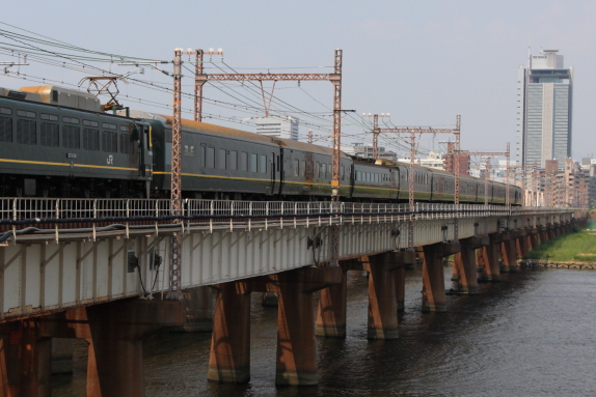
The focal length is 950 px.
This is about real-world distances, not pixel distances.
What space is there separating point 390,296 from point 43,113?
35887 millimetres

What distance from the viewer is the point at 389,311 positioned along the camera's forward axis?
64.6 metres

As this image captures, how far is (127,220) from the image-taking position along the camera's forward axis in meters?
28.2

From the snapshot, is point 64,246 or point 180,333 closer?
point 64,246

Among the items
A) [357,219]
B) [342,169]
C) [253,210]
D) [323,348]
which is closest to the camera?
[253,210]

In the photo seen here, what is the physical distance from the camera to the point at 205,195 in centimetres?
4913

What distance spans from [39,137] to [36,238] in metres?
10.5

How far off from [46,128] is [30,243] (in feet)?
34.5

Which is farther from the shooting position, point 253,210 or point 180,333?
point 180,333

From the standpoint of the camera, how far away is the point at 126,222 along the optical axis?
28.9m

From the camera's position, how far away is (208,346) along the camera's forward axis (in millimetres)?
58488

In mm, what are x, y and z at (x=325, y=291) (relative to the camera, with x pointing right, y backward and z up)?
(1812, -64143, -6232)

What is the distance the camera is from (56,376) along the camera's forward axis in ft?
153

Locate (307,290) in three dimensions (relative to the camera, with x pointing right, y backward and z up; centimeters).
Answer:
(47, -4681, -451)

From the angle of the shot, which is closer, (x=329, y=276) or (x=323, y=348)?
(x=329, y=276)

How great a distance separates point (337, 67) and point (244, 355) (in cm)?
1466

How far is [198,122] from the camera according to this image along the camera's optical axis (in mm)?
48852

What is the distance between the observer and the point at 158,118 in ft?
144

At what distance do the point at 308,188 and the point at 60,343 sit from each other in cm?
2172

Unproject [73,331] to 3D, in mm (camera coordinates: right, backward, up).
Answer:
(-7318, -30723, -4337)

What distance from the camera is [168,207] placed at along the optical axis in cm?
3613

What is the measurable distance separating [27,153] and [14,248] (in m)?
9.37

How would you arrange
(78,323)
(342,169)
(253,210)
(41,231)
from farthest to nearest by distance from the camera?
(342,169) → (253,210) → (78,323) → (41,231)
